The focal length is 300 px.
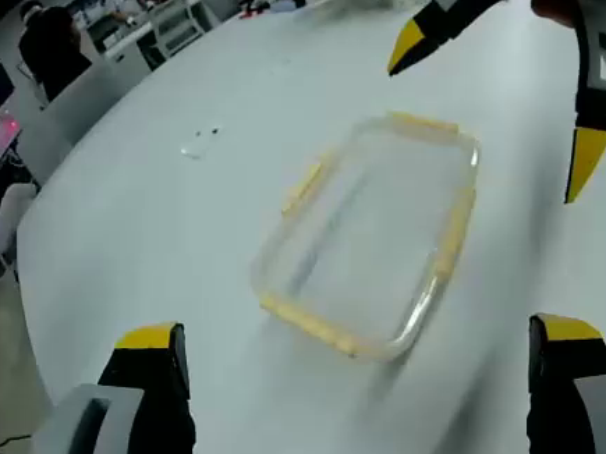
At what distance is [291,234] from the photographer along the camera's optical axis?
0.931 feet

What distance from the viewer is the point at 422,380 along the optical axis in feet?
0.590

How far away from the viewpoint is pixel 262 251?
0.284 m

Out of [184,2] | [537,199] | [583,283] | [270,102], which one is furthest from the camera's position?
[184,2]

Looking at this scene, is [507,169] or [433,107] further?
[433,107]

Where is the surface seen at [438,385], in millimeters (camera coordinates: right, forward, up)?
(89, 174, -117)

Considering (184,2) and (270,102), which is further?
(184,2)

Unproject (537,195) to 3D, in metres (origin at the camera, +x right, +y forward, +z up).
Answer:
(0.222, 0.217, 0.024)

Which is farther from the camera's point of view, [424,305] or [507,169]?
[507,169]

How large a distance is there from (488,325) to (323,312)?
13.0cm

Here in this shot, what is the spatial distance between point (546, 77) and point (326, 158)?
370 mm

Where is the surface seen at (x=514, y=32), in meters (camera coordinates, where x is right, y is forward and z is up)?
(0.409, 0.377, 0.381)

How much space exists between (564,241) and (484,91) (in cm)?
23.8

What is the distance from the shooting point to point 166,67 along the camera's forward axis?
0.766 m

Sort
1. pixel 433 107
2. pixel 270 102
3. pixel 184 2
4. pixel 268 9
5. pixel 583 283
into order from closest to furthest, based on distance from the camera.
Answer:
pixel 583 283 → pixel 433 107 → pixel 270 102 → pixel 268 9 → pixel 184 2

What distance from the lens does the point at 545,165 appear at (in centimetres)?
22.8

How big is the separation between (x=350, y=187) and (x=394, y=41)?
354mm

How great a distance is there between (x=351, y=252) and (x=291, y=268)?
55 millimetres

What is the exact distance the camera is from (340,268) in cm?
25.0

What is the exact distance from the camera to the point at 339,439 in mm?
175

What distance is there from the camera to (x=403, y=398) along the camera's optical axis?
0.178 metres

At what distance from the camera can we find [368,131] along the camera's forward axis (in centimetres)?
32.8

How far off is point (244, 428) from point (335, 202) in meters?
0.226
